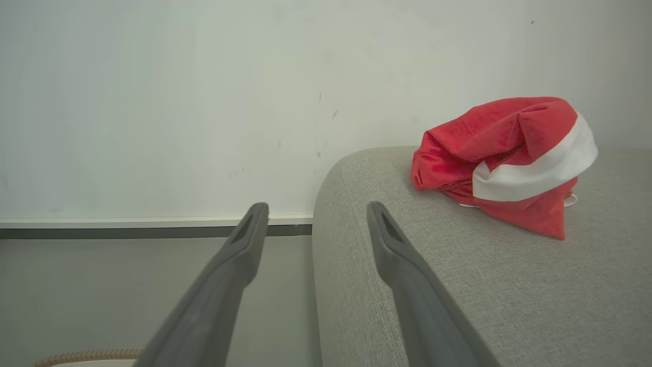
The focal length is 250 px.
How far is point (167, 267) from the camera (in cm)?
59.3
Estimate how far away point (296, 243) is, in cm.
68.3
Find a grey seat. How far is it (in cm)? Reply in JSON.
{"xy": [551, 294], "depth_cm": 17.8}
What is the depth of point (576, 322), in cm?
16.0
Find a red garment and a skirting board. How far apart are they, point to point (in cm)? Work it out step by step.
Red garment: at (506, 156), depth ~ 21.4 cm
Skirting board: at (177, 222), depth ~ 62.7 cm
Offset across the image ~ 55.3 cm
Depth offset = 62.7 - 21.4 = 41.3 cm
Straight-line distance = sqrt(offset across the image**2 + depth offset**2) = sqrt(55.3**2 + 41.3**2) = 69.0 cm
